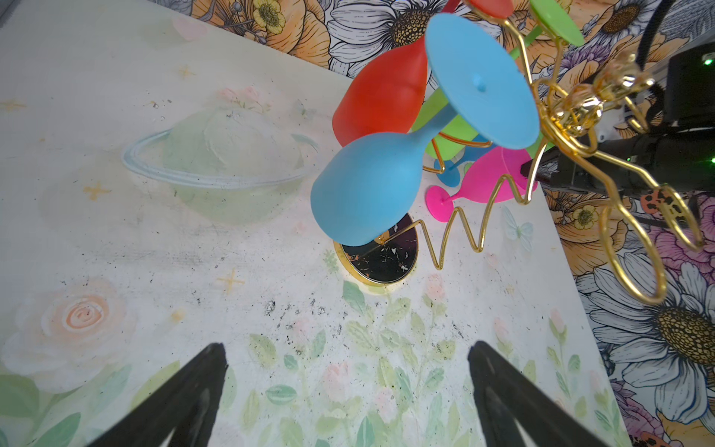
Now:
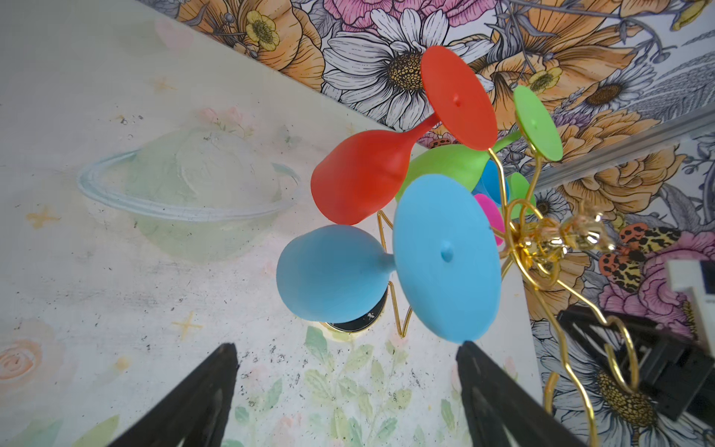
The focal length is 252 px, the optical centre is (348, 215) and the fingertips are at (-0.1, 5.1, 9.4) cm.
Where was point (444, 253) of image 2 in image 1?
[478, 87]
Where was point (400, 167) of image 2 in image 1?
[419, 78]
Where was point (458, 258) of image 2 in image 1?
[492, 89]
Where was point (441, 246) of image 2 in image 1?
[474, 80]
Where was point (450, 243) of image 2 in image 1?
[481, 78]
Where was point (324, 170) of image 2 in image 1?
[345, 101]
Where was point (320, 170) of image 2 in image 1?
[342, 104]
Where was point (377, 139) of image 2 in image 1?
[394, 56]
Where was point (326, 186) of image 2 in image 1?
[348, 115]
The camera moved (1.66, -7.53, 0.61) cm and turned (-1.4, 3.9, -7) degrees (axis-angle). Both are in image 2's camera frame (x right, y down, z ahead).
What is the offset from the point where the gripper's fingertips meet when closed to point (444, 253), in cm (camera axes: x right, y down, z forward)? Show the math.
Match in image 1: (478, 87)
Lens distortion: small
Without the rotation = (478, 87) rotated by (1.4, -3.9, 7) degrees = (473, 99)
Disparity in y = 99 - 253 = -154 px
Pixels from centre = 99 - 215 = -116 px
Depth = (focal length * move down - pixels from centre * move ahead) / disparity = (252 * (-7.53) - (-116) * 0.61) / (-154) = (-1897.56 - (-70.76)) / (-154) = -1826.8 / (-154) = 11.9 cm
Right of the camera = (x - centre x) * depth / focal length = (444 - 348) * 11.9 / 252 = 4.5 cm
Down from the camera = (y - centre y) * depth / focal length = (253 - 215) * 11.9 / 252 = 1.8 cm
From the fingertips = (right, down, depth) - fingertips = (4.5, 1.8, 11.9) - (-0.1, 5.1, 9.4) = (4.6, -3.3, 2.5) cm
Is that point where the fingertips would close? no
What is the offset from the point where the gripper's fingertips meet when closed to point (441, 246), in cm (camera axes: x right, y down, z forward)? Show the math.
Match in image 1: (474, 80)
Lens distortion: small
Without the rotation = (474, 80) rotated by (1.4, -3.9, 7) degrees = (470, 92)
Disparity in y = 92 - 246 = -154 px
Pixels from centre = 92 - 215 = -123 px
Depth = (focal length * move down - pixels from centre * move ahead) / disparity = (252 * (-7.53) - (-123) * 0.61) / (-154) = (-1897.56 - (-75.03)) / (-154) = -1822.53 / (-154) = 11.8 cm
Right of the camera = (x - centre x) * depth / focal length = (441 - 348) * 11.8 / 252 = 4.4 cm
Down from the camera = (y - centre y) * depth / focal length = (246 - 215) * 11.8 / 252 = 1.5 cm
From the fingertips = (right, down, depth) - fingertips = (4.4, 1.5, 11.8) - (-0.1, 5.1, 9.4) = (4.5, -3.6, 2.4) cm
Is that point where the fingertips would close? no
